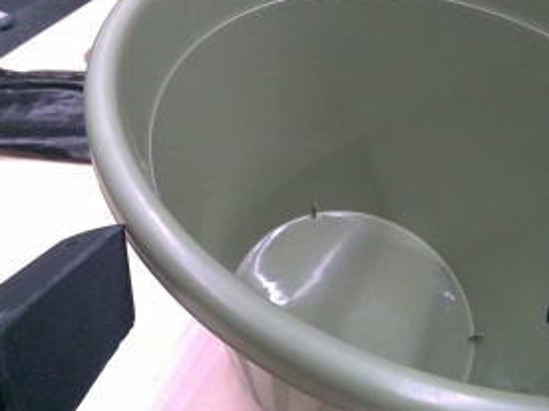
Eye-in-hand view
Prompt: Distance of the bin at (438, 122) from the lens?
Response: Around 8.7 inches

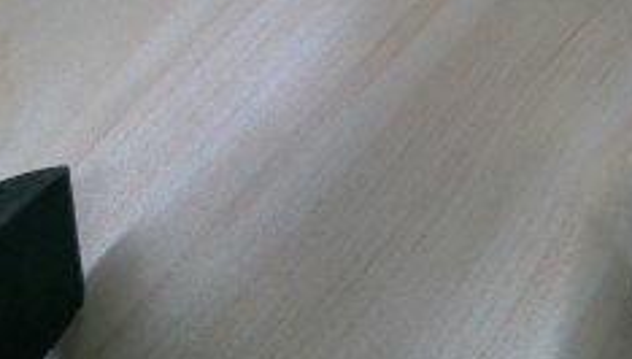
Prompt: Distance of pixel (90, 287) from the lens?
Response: Around 3.9 inches

